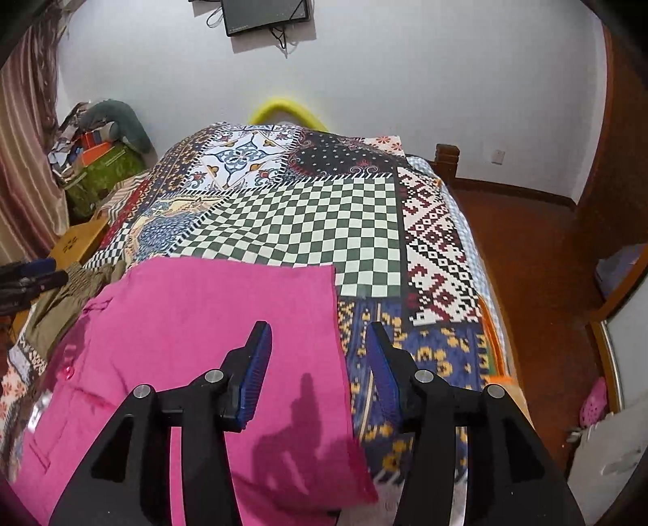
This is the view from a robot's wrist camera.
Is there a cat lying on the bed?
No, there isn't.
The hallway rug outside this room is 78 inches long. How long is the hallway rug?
The hallway rug is 78 inches long.
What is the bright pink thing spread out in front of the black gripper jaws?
It is a piece of pink fabric that looks like a garment.
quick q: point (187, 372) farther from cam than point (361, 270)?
No.
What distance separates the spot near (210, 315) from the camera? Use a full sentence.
From the viewpoint of this photo, the spot near (210, 315) is 21.0 centimetres away.
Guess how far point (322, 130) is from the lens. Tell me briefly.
From the lens, point (322, 130) is about 115.3 centimetres away.
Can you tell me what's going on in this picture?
Black robot grippers with blue tips reach over a bed covered with a colorful patchwork-patterned spread and a pink garment, in a room with white walls and a reddish-brown floor.
